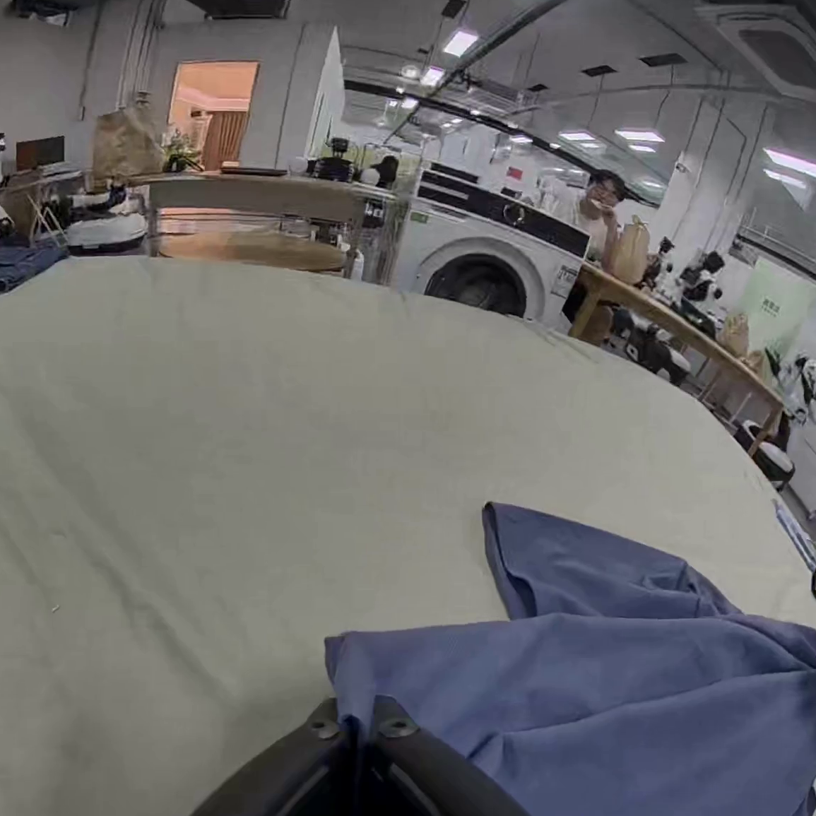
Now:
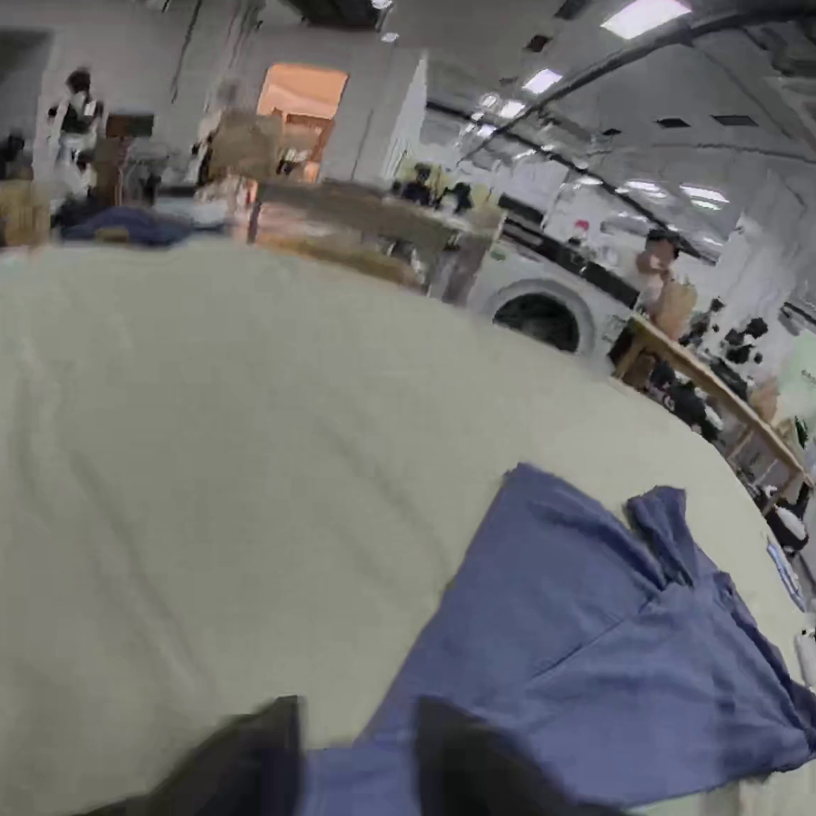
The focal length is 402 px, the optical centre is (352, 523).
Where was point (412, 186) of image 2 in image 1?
[329, 162]
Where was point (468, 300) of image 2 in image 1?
[395, 272]
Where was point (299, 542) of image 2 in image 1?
[38, 762]
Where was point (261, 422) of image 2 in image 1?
[15, 545]
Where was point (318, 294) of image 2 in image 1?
[175, 303]
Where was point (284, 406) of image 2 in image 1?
[53, 505]
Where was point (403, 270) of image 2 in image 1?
[328, 257]
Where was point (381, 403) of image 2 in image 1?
[205, 459]
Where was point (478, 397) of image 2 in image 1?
[377, 405]
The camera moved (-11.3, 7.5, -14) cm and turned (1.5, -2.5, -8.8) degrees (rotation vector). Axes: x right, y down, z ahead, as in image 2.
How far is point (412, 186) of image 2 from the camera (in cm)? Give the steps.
Match in image 1: (329, 162)
Lens distortion: too large to triangulate
Depth by eye ≈ 190.5 cm
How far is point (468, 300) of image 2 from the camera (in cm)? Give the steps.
Match in image 1: (395, 272)
Lens distortion: too large to triangulate
Depth by eye ≈ 121.5 cm
